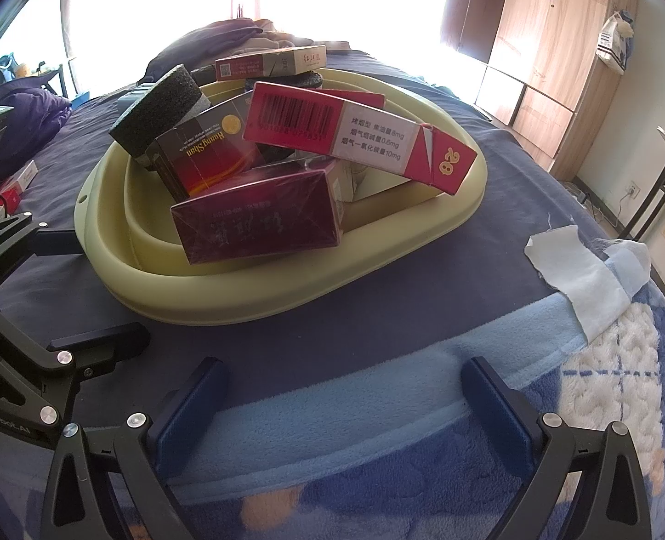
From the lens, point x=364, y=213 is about 14.4 cm away.
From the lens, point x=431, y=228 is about 13.8 cm away.
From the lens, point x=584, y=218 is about 21.8 cm away.
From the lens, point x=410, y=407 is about 12.1 cm away.
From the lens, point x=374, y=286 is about 16.5 cm away.
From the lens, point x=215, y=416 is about 11.7 cm away.
